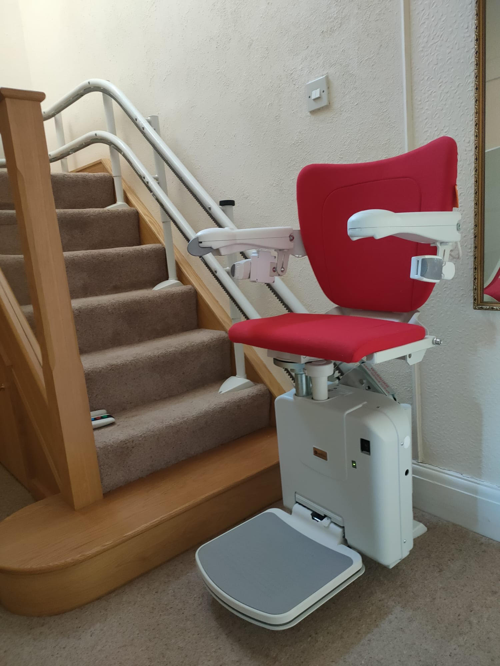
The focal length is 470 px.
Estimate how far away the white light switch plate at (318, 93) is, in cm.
164.6
